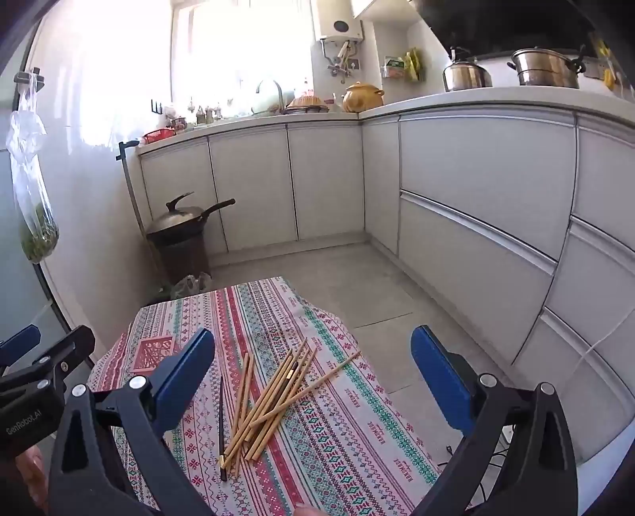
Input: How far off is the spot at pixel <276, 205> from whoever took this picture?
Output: approximately 125.9 cm
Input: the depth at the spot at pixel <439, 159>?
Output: approximately 66.8 cm
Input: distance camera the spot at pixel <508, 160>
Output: approximately 40.9 cm
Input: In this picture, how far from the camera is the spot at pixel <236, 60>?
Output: approximately 132.6 cm
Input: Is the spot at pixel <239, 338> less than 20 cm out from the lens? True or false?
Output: false
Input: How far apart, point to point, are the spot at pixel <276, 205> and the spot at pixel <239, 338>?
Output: approximately 92.1 cm
